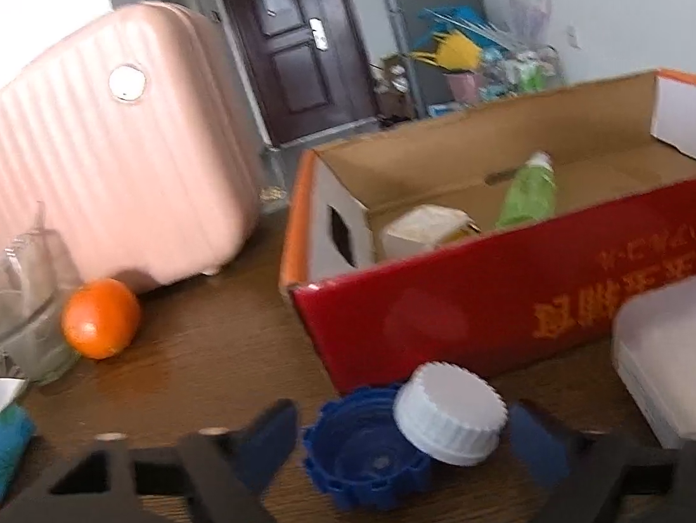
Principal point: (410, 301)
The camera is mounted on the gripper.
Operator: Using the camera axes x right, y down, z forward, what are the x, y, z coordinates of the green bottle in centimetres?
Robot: (8.2, -6.3, 29.4)
